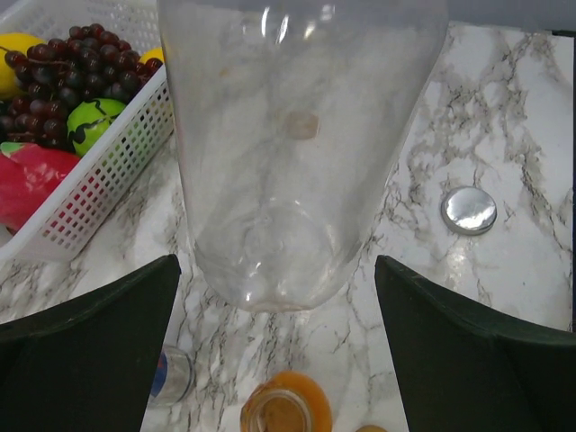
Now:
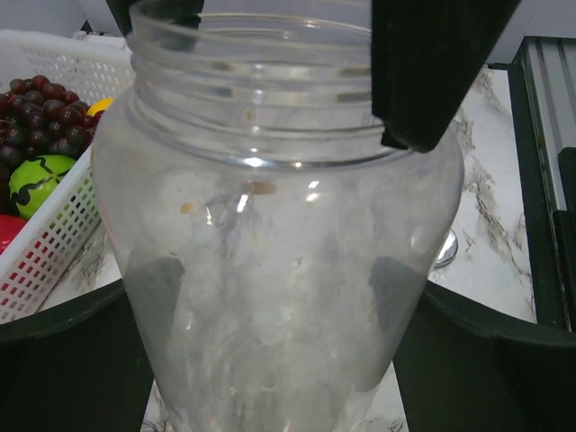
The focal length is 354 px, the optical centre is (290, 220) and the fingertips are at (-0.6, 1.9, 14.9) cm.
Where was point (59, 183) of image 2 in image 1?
[112, 123]
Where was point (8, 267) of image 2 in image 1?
[65, 197]
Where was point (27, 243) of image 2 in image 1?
[82, 177]
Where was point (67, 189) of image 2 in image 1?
[119, 128]
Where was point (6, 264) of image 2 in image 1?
[63, 193]
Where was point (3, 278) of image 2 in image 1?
[60, 206]
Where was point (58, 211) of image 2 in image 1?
[110, 150]
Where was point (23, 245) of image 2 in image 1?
[79, 178]
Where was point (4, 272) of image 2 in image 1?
[62, 201]
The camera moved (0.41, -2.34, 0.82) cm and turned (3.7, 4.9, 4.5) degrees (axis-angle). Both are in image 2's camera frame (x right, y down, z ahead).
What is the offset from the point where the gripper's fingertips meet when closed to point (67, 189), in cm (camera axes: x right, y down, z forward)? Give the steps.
In image 1: (119, 128)
Lens distortion: small
Corrected for the turn = (119, 128) rotated by (-3.7, -4.9, -4.5) degrees = (77, 164)
Shift in y = 164 - 189 = -25 px
Pixels from centre = 164 - 220 = -56 px
Depth = (focal length * move down - pixels from centre * move ahead) / shift = (354 * (-2.34) - (-56) * 0.82) / (-25) = (-828.36 - (-45.92)) / (-25) = -782.44 / (-25) = 31.3 cm
Right of the camera ≈ -20.0 cm
Down from the camera ≈ -2.8 cm
Offset = (right, down, depth) - fingertips = (-20.0, -2.8, 31.3) - (-0.6, 1.9, 14.9) = (-19.4, -4.7, 16.4) cm
Would the fingertips close on that exact spot? no
